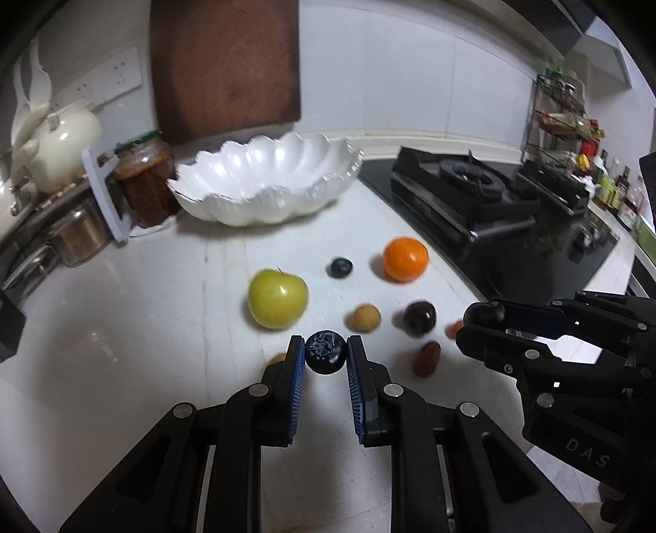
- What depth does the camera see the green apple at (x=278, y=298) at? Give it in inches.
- ~6.9 in.
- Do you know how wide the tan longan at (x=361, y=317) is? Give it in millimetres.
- ~24 mm.
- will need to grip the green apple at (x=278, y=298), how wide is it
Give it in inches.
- ~1.8 in.
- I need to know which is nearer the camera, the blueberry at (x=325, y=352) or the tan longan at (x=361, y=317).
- The blueberry.
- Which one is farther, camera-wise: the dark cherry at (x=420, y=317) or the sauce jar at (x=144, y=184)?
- The sauce jar.
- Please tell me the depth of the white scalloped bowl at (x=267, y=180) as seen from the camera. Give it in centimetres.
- ~40.4 cm.
